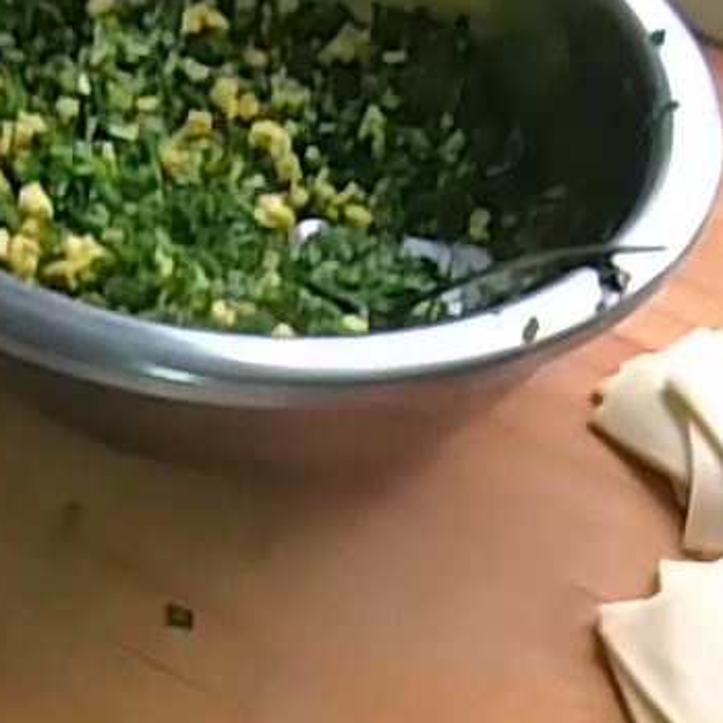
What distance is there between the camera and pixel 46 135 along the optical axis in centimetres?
41.8

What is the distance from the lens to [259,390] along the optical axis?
318mm

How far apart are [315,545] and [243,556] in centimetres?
2.2

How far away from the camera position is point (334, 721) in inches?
13.45

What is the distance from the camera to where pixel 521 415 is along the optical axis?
42.3cm

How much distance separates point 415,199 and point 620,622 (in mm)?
186

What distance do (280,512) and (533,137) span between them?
0.565ft

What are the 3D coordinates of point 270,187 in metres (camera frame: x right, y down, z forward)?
(-0.031, -0.058, 0.445)

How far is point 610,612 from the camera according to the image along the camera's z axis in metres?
0.366

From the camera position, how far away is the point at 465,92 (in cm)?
48.1

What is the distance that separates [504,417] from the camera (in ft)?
1.381

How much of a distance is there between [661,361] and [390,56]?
0.506ft

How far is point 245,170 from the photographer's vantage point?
1.459 feet

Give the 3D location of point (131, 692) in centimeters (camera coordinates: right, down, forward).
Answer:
(-6.3, 9.0, 34.0)

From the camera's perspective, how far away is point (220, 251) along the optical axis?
400 millimetres

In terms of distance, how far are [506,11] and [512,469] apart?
168 millimetres

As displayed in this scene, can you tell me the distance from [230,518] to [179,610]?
3.4 centimetres

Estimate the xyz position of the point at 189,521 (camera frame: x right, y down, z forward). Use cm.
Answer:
(-5.1, 4.7, 37.6)
